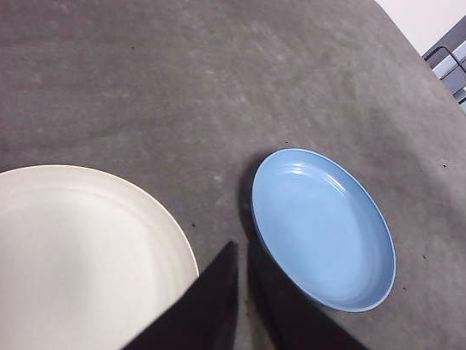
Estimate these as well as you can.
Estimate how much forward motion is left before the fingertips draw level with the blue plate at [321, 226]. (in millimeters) 295
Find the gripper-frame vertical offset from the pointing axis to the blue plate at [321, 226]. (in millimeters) down 163
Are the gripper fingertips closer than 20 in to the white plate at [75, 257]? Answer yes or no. yes
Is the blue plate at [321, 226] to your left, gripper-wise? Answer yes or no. no
